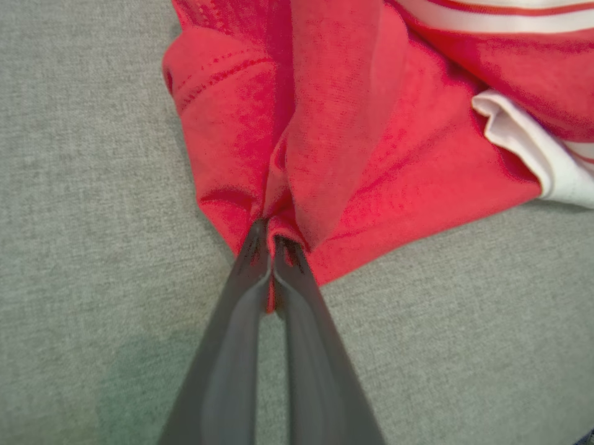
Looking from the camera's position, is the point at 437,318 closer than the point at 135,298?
No

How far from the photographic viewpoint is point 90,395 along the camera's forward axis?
8.4 cm

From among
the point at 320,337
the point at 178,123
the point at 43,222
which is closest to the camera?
the point at 320,337

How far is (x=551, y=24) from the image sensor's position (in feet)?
0.451

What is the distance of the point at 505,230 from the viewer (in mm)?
150

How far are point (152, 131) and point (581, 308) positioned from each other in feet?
0.699

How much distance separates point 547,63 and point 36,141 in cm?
21.4

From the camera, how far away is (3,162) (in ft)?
0.290

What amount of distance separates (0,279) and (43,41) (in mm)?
94

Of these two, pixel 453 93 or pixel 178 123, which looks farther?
pixel 453 93

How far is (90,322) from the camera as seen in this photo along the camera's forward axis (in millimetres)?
88

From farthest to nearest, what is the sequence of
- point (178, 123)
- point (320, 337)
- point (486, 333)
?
1. point (486, 333)
2. point (178, 123)
3. point (320, 337)

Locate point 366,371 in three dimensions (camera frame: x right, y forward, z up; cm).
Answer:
(2.5, 11.5, -5.4)

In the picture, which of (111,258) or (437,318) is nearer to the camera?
(111,258)

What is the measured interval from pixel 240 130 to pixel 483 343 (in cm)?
13.0

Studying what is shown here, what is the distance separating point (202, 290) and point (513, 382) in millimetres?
136

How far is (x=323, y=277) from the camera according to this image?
11.4 cm

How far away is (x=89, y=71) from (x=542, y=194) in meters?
0.204

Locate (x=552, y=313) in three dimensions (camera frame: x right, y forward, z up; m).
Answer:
(0.117, 0.151, -0.042)

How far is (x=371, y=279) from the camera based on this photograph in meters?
0.122

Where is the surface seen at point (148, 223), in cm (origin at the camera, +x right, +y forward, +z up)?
(-5.2, 9.9, 0.0)

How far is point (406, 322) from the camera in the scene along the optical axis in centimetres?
12.4

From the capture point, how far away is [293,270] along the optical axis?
0.084m
